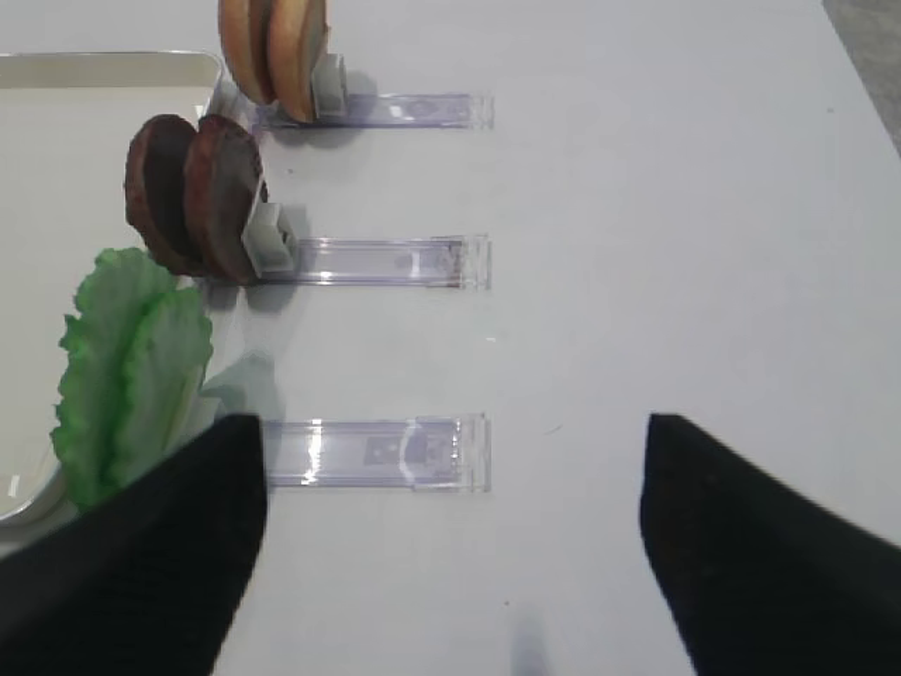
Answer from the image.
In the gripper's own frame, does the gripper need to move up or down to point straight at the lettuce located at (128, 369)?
Go down.
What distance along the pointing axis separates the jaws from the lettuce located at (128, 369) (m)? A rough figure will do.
Estimated 0.13 meters.
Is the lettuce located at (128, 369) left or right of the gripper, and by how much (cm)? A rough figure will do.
Should be 12 centimeters left.
